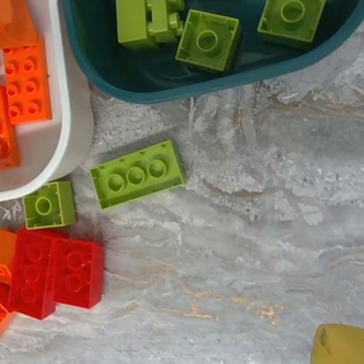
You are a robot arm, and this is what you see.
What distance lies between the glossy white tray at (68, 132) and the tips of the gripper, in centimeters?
about 17.7 cm
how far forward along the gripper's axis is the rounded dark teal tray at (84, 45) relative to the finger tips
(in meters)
about 0.190 m
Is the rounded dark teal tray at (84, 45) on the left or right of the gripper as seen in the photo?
left
